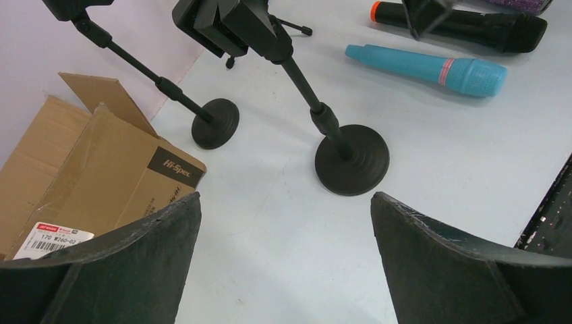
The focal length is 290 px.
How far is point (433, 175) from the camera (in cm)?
37.9
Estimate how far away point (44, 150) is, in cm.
53.5
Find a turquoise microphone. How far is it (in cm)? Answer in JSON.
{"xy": [432, 67], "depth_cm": 39.9}
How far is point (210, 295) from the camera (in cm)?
45.4
